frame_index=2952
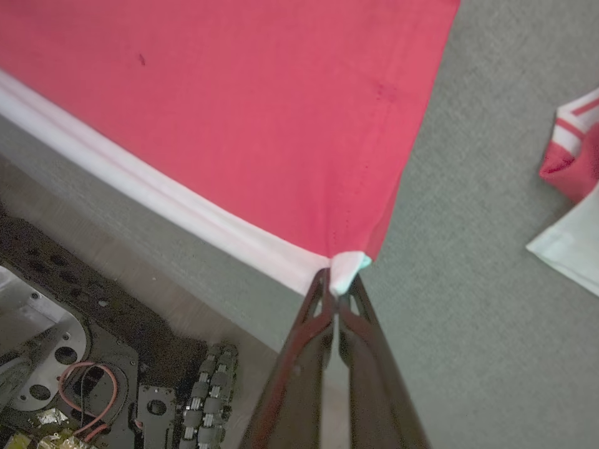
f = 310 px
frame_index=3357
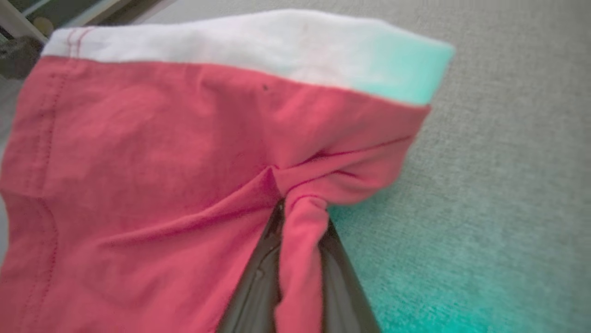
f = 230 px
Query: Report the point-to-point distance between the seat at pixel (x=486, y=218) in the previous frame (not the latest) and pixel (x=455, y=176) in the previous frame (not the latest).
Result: ~3.4cm.
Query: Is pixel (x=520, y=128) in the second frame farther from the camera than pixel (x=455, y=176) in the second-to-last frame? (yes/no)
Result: No.
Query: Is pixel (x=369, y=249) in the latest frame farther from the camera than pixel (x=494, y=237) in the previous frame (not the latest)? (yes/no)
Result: No.
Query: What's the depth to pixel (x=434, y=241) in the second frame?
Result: ~8.3cm.
